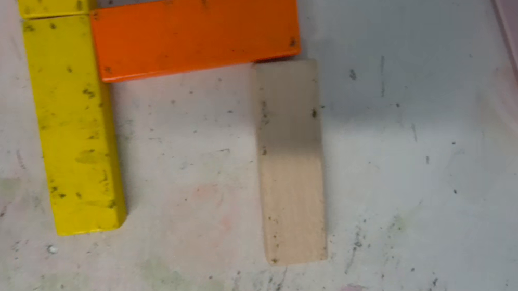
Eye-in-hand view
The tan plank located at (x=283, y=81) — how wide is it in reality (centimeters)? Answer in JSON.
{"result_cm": 2.9}
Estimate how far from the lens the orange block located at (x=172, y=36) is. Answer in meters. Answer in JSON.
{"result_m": 0.154}
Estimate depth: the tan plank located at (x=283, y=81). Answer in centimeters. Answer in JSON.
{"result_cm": 15.7}
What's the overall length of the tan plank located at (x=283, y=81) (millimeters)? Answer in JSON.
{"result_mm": 88}
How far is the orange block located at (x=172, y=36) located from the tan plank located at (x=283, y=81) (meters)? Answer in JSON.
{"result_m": 0.052}
